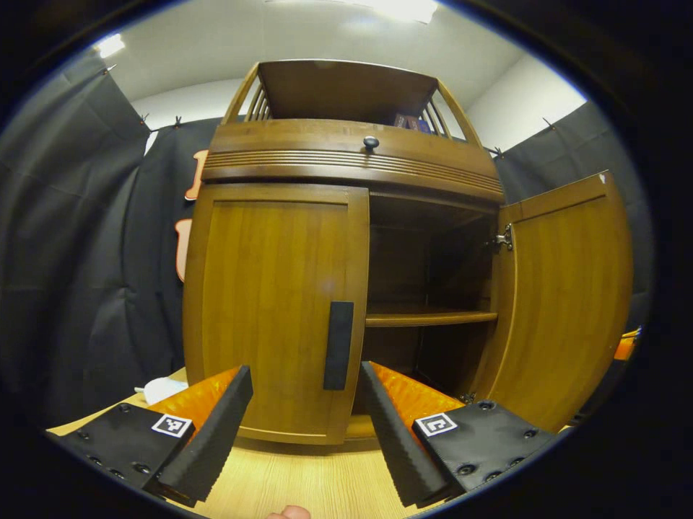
Camera-to-wooden shoe cabinet at 346,155 range? No need to be exact. Don't use digits.
three hundred fifty-nine millimetres

For this image, determine the depth of the shelf at 429,316. No need to be exact. Don't use digits.
three hundred eighty-nine millimetres

What depth would a depth sensor at the camera report for the round knob at 371,142? No need to be exact. Don't use digits.
three hundred forty-six millimetres

